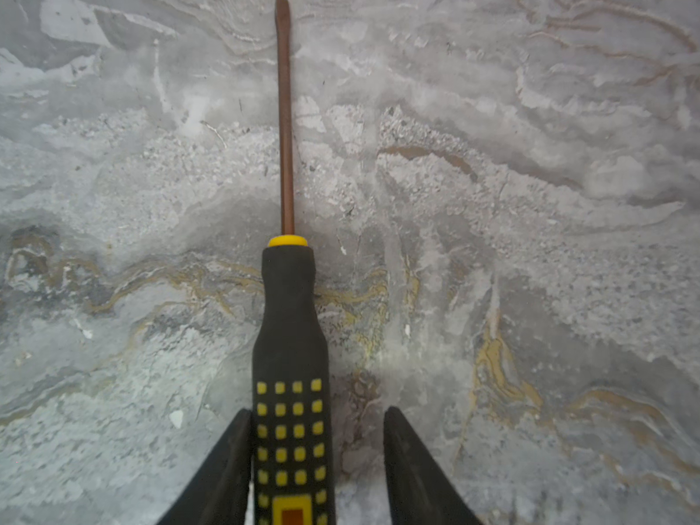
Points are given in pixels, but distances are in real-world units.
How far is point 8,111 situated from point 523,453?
23.9 centimetres

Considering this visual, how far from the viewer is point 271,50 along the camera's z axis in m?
0.118

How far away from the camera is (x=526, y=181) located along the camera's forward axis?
0.405ft

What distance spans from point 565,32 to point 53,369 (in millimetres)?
240

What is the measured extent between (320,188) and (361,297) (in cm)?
4.3

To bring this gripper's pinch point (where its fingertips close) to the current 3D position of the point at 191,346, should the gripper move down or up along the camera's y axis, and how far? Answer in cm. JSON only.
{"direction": "up", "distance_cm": 1.8}

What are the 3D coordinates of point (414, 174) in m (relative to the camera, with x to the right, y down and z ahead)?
(0.024, -0.033, 0.120)

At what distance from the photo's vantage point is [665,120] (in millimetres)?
131

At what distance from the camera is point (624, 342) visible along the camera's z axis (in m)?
0.122

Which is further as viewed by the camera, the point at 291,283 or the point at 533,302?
the point at 533,302

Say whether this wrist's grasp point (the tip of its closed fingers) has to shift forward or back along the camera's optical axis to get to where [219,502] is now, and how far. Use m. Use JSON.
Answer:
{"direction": "back", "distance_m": 0.032}

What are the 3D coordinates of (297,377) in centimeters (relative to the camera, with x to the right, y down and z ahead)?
(-1.7, 3.3, 8.8)

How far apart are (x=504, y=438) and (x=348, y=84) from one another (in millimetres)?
140

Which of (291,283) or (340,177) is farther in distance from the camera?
(340,177)

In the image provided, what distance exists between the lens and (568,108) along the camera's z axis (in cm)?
12.7

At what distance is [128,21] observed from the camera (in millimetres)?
113

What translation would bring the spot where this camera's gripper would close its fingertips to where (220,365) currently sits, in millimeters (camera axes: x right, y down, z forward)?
(-37, -12, 13)

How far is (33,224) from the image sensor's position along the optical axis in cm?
10.4

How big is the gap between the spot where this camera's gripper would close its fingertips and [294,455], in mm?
12

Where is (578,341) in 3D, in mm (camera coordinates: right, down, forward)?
(84, 28, 121)

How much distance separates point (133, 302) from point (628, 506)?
0.193 metres

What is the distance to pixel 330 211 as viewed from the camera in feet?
0.379

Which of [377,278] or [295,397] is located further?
[377,278]

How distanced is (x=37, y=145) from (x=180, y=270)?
79 mm

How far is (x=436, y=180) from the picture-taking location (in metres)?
0.120
